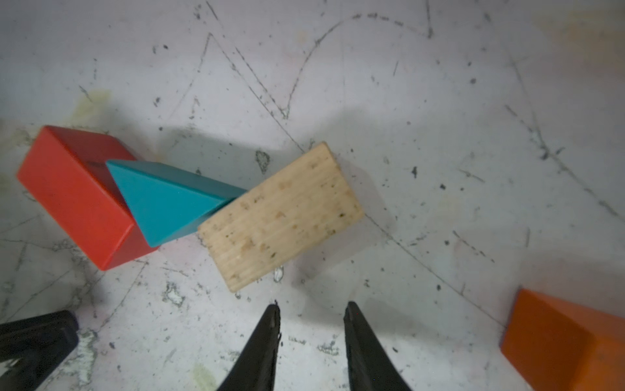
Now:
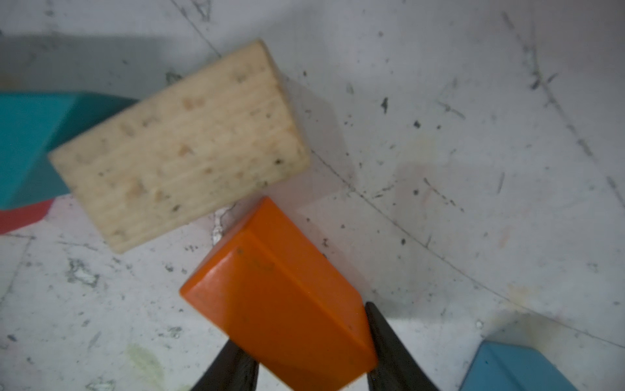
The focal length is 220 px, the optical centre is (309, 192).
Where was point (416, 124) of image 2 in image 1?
[442, 186]
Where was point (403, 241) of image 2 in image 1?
[439, 287]
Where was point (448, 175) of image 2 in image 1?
[475, 229]
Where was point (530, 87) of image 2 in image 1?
[540, 158]
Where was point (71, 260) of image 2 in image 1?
[168, 283]
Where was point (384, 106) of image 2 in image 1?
[414, 172]
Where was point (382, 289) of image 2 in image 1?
[421, 333]
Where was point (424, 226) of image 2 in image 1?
[457, 273]
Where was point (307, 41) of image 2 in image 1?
[354, 129]
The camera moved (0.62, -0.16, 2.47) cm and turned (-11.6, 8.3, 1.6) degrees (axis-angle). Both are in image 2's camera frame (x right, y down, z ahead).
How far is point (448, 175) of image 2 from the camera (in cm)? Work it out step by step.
Same point in image 1: (475, 229)
Lens distortion: small
Without the rotation = (475, 229) rotated by (11.6, -8.3, -1.6) degrees = (428, 179)
Parallax in x = 428 - 448 = -20 px
Pixels from centre = 428 - 309 = 119 px
Depth = (focal length * move right - pixels from centre * move ahead) / parallax = (220 * 0.62 - 119 * 2.47) / (-20) = (136.4 - 293.93) / (-20) = -157.53 / (-20) = 7.9 cm
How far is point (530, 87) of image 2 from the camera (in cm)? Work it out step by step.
Same point in image 1: (540, 158)
Lens distortion: small, but non-square pixels can throw off triangulation
Estimated depth ≈ 7.6 cm
